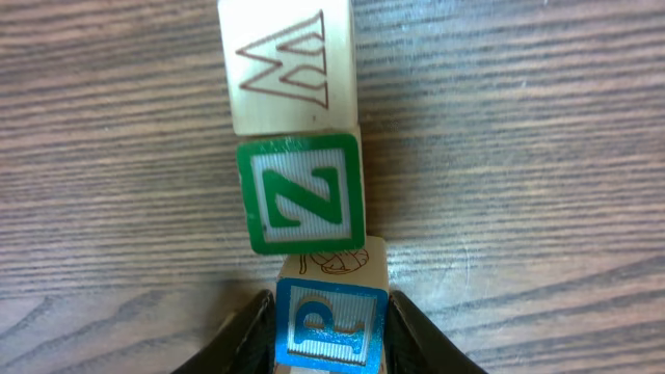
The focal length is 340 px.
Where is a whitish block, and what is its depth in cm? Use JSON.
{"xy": [287, 36], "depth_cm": 7.4}
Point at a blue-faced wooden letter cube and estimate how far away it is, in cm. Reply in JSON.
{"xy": [330, 284], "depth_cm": 8.5}
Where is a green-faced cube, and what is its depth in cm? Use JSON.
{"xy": [301, 171], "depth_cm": 8.2}
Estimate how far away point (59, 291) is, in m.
0.135
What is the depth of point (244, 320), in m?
0.073
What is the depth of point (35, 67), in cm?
11.1
